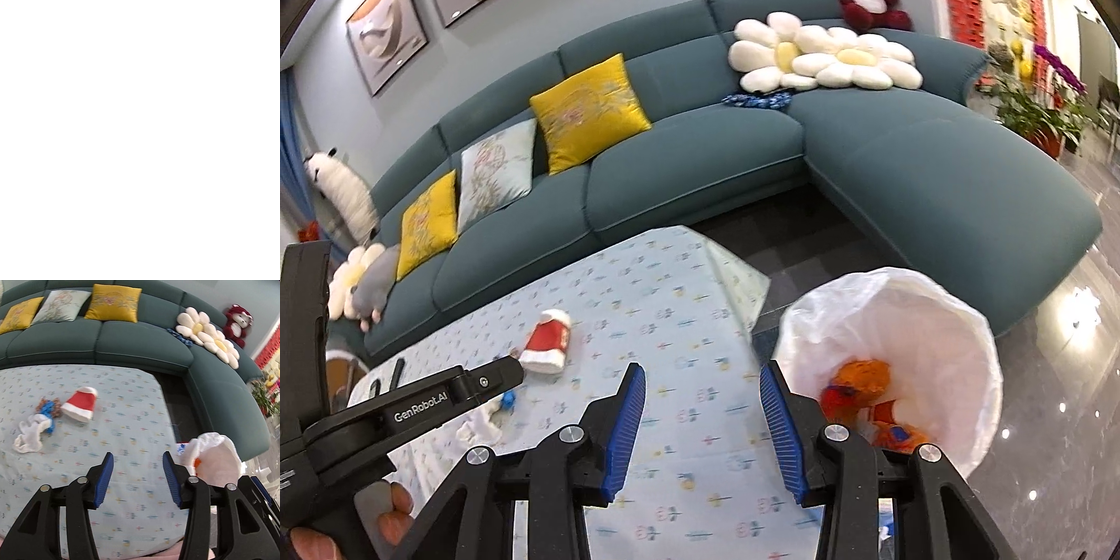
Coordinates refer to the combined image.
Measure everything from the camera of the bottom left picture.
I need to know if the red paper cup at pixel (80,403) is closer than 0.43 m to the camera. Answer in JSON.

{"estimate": true}

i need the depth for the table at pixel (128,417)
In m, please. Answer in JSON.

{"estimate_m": 0.364}

